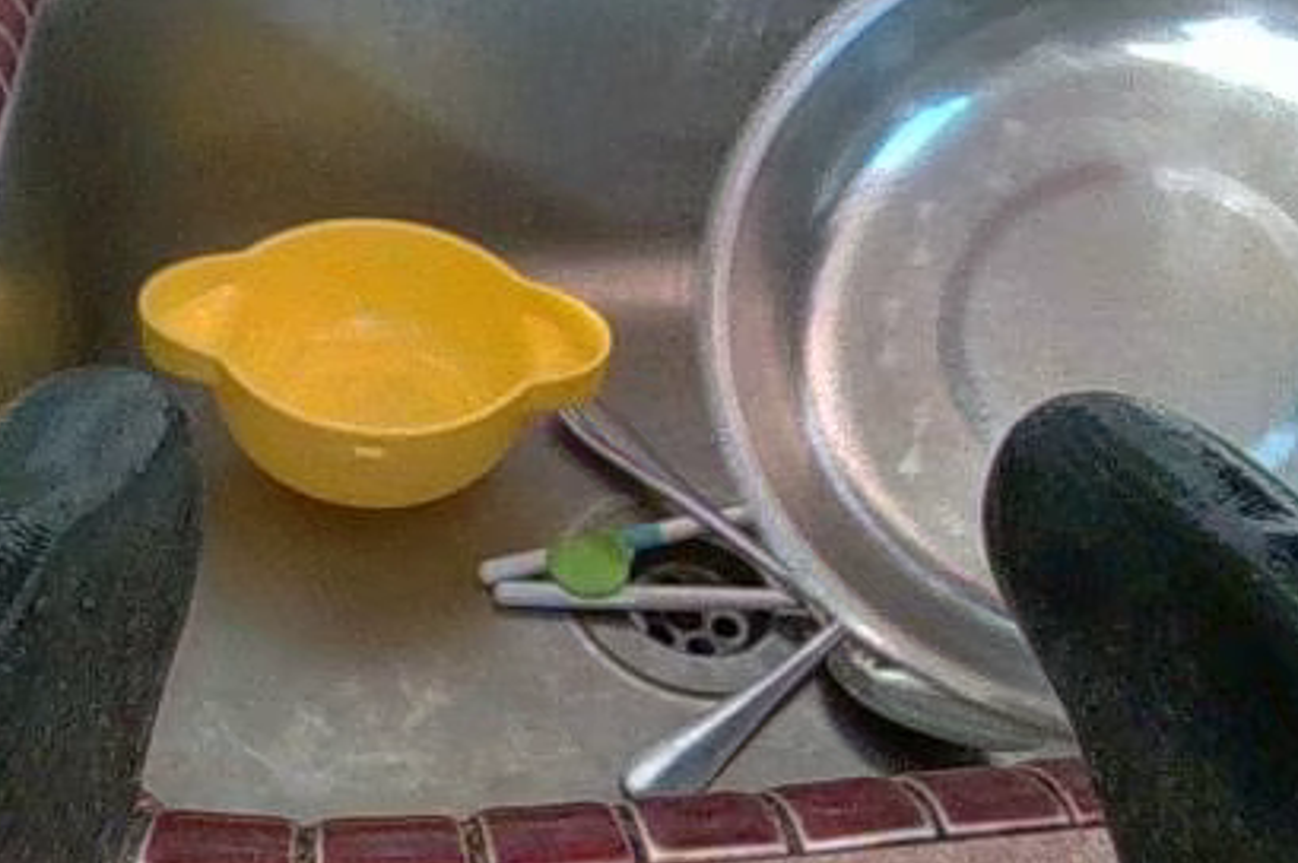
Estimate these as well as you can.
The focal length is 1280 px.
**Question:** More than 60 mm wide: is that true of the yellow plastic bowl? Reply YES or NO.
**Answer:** YES

